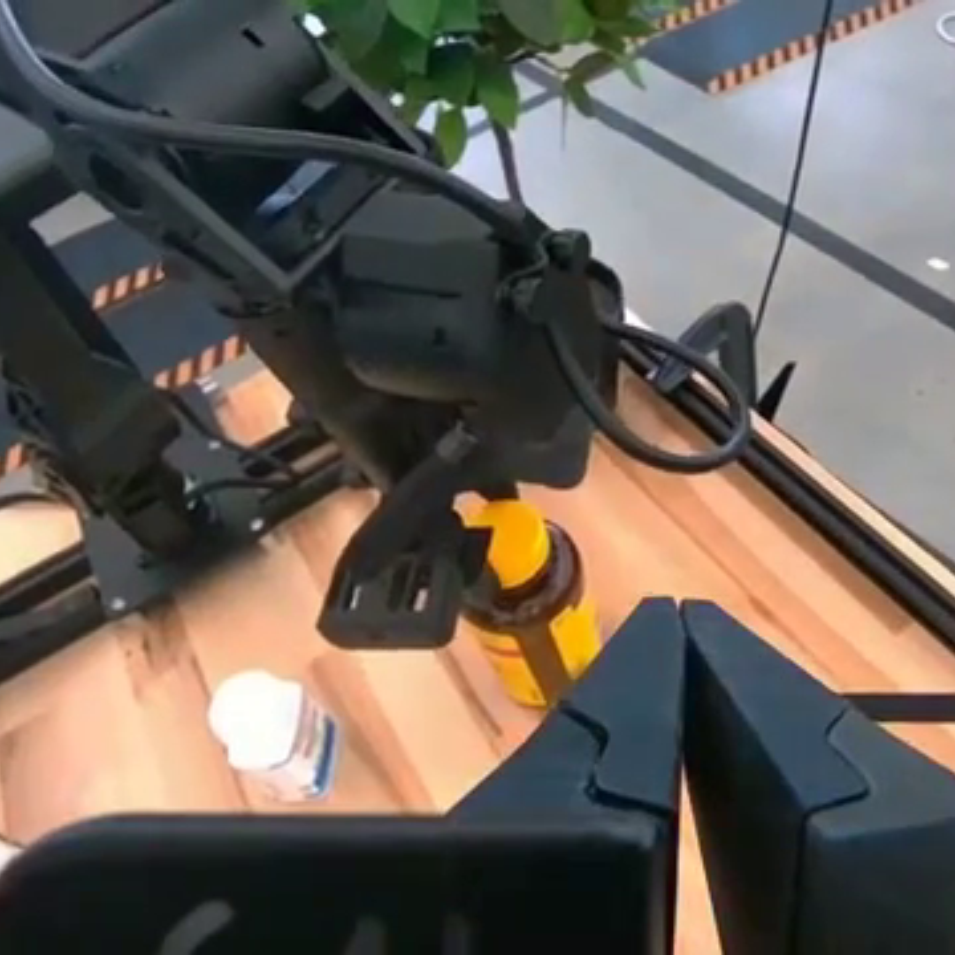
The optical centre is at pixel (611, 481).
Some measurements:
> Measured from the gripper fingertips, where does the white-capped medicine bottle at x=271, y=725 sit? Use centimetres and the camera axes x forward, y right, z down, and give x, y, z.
(35.4, -18.8, 11.2)
